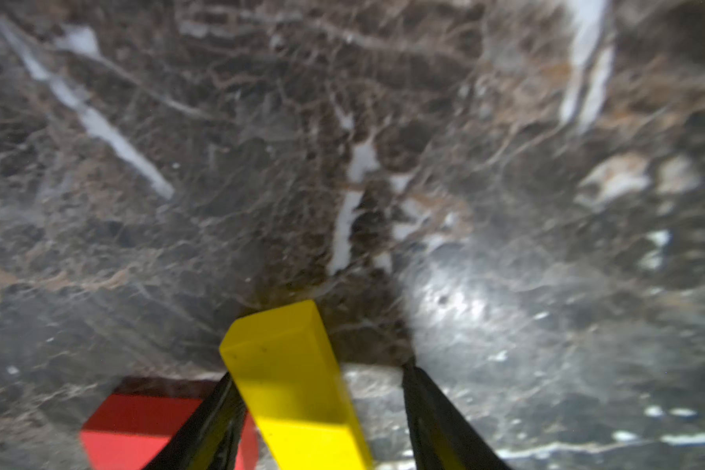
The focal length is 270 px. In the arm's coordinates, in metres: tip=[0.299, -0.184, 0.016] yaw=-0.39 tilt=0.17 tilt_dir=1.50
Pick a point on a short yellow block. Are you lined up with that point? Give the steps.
Short yellow block: at (296, 380)
Where the gripper would land: (320, 379)
Gap right in the image: about -0.006 m
Gap up in the image: about 0.014 m
Image right, in the arm's axes = (cos(yaw), sin(yaw)) = (cos(-0.39), sin(-0.39)) = (0.925, -0.380)
Image up, in the arm's axes = (-sin(yaw), cos(yaw)) = (0.380, 0.925)
Move = gap right * image right + gap up * image up = -0.006 * (0.925, -0.380) + 0.014 * (0.380, 0.925) = (0.000, 0.015) m
Goal = tip + move = (0.299, -0.184) + (0.000, 0.015) = (0.299, -0.169) m
Length of the move = sqrt(0.000^2 + 0.015^2) = 0.015 m
Lined up (within 0.02 m)? 0.015 < 0.02, so yes
